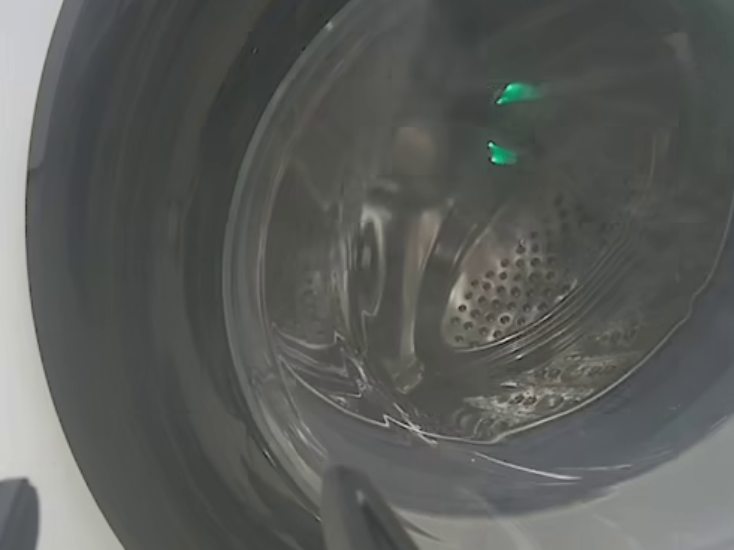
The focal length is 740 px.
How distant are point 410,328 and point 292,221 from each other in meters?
0.094

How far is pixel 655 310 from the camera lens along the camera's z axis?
0.435 metres

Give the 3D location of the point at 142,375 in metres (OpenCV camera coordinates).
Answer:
(-0.110, 0.050, 0.353)

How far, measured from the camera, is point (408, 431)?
450mm

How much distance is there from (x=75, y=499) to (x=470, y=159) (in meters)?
0.289

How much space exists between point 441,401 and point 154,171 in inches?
8.61

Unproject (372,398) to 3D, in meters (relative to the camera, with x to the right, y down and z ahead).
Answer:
(0.003, 0.073, 0.440)

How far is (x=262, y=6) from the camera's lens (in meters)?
0.318

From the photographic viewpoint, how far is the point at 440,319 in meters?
0.430

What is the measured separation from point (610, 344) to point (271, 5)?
25.8 centimetres

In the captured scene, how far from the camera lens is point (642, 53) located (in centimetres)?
38.4

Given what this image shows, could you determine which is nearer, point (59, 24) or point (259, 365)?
point (59, 24)

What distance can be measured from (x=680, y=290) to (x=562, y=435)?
0.101 meters

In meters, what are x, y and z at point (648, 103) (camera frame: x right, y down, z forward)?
(0.128, -0.078, 0.393)

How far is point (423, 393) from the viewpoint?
1.461ft

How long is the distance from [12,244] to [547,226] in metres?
0.273

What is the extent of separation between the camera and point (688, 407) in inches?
17.58

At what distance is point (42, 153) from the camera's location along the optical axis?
1.014 ft

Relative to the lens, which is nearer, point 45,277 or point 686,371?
point 45,277

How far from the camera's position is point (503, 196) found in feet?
1.337
